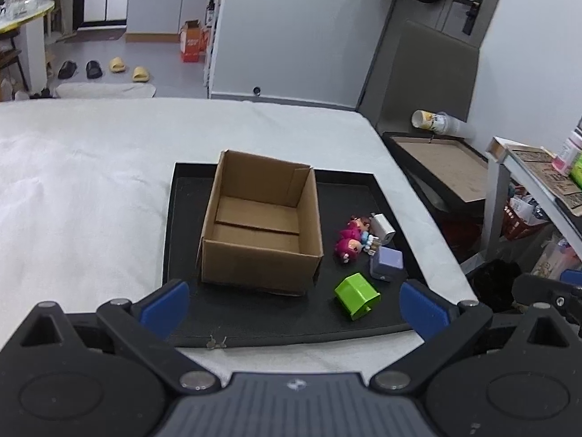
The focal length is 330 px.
<question>Would cropping away the left half of this picture keep the lilac cube at (386, 263) in view?</question>
<answer>Yes</answer>
<question>Which way should the camera pan to push the white charger out of the frame as quickly as possible: right or left?</question>
<answer>Left</answer>
